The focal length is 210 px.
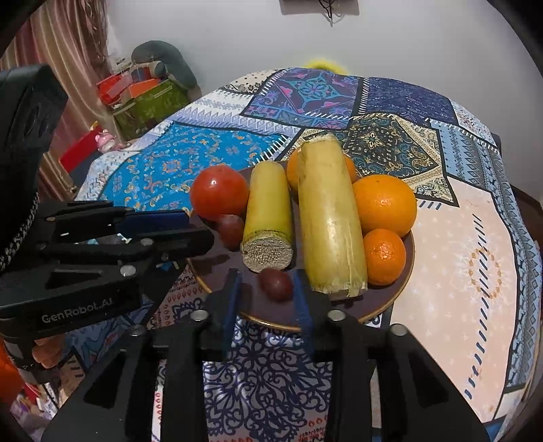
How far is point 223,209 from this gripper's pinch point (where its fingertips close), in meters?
0.07

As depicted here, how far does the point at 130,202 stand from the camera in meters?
0.24

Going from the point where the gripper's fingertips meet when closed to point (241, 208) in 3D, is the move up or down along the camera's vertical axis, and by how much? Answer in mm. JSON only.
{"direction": "up", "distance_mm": 50}

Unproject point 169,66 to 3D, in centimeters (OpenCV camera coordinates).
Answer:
(-65.7, -109.2, 102.0)

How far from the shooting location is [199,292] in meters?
0.16

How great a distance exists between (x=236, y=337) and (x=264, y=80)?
47.4 cm

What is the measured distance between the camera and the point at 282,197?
0.17 meters

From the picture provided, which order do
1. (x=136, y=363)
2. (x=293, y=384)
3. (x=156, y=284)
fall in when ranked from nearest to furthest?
(x=136, y=363)
(x=293, y=384)
(x=156, y=284)

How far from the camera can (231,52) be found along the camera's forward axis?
38.43 inches

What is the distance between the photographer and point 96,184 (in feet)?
0.86

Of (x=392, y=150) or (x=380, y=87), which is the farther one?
(x=380, y=87)

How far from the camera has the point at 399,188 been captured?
13.5 cm

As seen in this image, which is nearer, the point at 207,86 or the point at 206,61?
the point at 206,61

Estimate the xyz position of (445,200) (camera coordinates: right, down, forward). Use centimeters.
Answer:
(20.3, -2.8, 17.1)

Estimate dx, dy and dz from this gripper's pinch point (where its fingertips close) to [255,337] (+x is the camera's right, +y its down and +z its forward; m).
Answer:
(-0.008, 0.042, 0.003)

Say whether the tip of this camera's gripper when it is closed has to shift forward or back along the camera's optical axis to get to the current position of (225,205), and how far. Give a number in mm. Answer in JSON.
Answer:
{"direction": "forward", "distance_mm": 31}

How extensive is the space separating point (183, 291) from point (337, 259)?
125 mm

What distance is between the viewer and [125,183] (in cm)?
25.8

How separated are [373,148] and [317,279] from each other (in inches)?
8.80

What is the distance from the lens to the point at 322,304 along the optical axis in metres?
0.09

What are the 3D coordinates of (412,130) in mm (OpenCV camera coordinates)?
(238, -154, 251)

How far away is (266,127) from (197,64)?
131.6 cm

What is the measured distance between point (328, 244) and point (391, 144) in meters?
0.24

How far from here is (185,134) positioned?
1.147 feet

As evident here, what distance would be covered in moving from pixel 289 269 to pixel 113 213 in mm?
135

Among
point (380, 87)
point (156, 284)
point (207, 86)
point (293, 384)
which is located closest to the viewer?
point (293, 384)

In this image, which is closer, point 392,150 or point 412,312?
point 412,312
